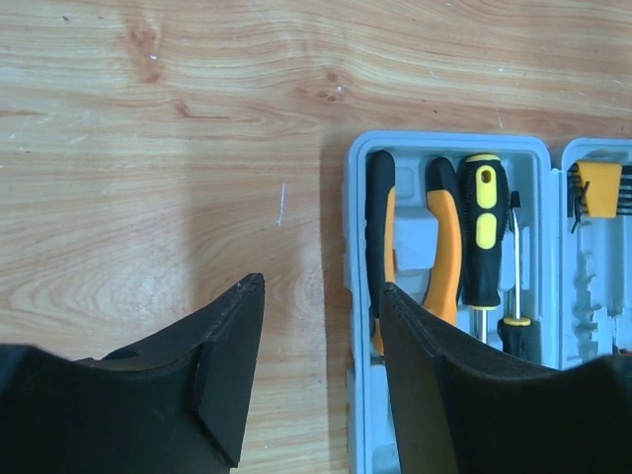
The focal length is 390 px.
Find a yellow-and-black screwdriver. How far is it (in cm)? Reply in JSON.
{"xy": [484, 187], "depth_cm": 20.1}
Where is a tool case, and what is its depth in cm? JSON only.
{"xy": [576, 266], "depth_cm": 24.6}
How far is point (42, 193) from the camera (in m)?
0.170
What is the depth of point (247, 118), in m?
0.193
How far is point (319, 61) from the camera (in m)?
0.201
